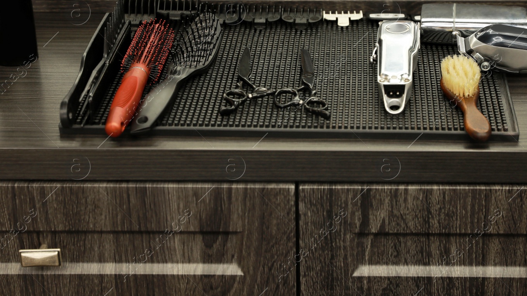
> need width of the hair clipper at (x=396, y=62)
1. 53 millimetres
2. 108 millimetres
1.
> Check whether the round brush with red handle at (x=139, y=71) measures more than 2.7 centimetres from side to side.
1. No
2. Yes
2.
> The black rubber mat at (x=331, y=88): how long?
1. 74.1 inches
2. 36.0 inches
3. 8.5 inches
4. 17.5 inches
4.
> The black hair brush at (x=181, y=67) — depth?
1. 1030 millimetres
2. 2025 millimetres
1.
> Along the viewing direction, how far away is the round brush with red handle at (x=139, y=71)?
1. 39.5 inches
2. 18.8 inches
1.
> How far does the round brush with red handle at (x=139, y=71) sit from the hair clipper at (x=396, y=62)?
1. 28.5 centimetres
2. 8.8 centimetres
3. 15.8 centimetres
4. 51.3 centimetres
1.
